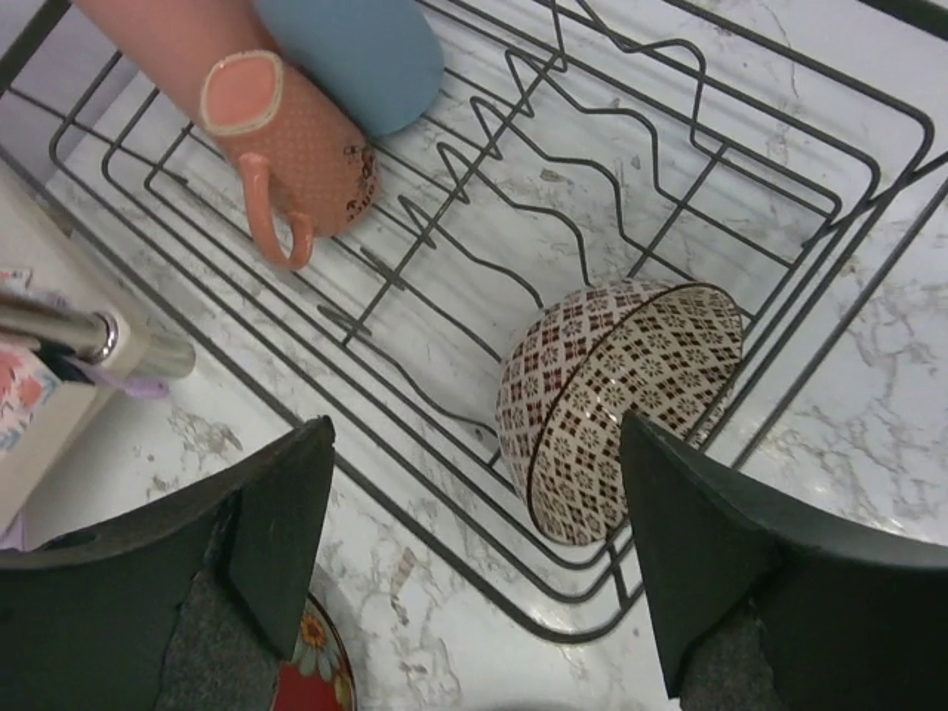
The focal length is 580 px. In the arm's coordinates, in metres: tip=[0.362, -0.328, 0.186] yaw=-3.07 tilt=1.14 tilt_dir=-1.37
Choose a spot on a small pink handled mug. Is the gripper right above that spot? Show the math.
Small pink handled mug: pixel (304, 162)
Spot straight below the gripper: (520, 449)
Error right in the image ≈ -0.111 m
Error up in the image ≈ 0.144 m
Image right, in the arm's axes = (cos(yaw), sin(yaw)) = (cos(-3.07), sin(-3.07)) = (-0.997, -0.072)
Image up, in the arm's axes = (-sin(yaw), cos(yaw)) = (0.072, -0.997)
Move = error right × image right + error up × image up = -0.111 × (-0.997, -0.072) + 0.144 × (0.072, -0.997) = (0.121, -0.136) m
Goal = tip + move = (0.362, -0.328) + (0.121, -0.136) = (0.483, -0.464) m
Length of the move = √(0.121² + (-0.136)²) = 0.182 m
Lined up (within 0.02 m)? 0.182 ≥ 0.02, so no
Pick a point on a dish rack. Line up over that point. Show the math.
Dish rack: pixel (649, 162)
Spot straight below the gripper: (520, 449)
Error right in the image ≈ 0.055 m
Error up in the image ≈ 0.167 m
Image right, in the arm's axes = (cos(yaw), sin(yaw)) = (cos(-3.07), sin(-3.07)) = (-0.997, -0.072)
Image up, in the arm's axes = (-sin(yaw), cos(yaw)) = (0.072, -0.997)
Move = error right × image right + error up × image up = 0.055 × (-0.997, -0.072) + 0.167 × (0.072, -0.997) = (-0.043, -0.170) m
Goal = tip + move = (0.362, -0.328) + (-0.043, -0.170) = (0.319, -0.498) m
Length of the move = √((-0.043)² + (-0.170)²) = 0.175 m
Lined up already (within 0.02 m)? 0.175 ≥ 0.02, so no
